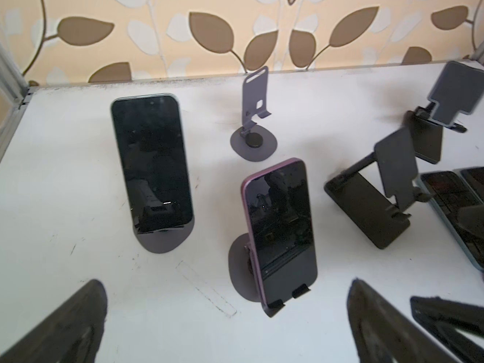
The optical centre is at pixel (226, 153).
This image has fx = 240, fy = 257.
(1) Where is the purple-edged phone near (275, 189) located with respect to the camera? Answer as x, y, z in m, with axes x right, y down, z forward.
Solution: (0.046, 0.031, 0.231)
